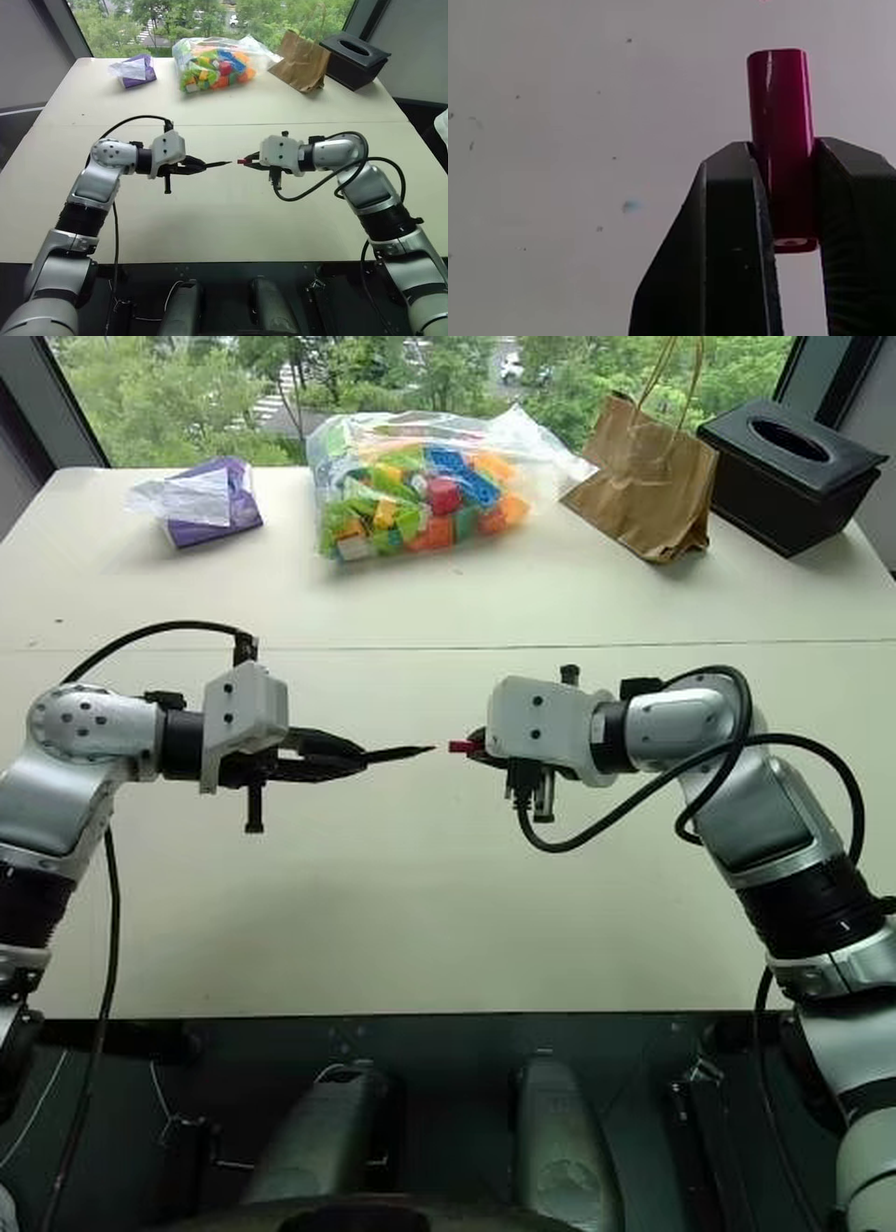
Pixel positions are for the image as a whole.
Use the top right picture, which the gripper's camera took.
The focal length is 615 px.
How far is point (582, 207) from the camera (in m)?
0.168
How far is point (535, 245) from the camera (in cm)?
16.0
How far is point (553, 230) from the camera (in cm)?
16.3
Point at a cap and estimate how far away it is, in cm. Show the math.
Position in the image: (778, 134)
Edge pixels: (774, 50), (795, 252)
Span in the image = sqrt((795 - 774)^2 + (252 - 50)^2) = 203 px
Actual span: about 3.3 cm
Depth = focal length * actual span / span in the image = 615 * 3.3 / 203 = 10.0 cm
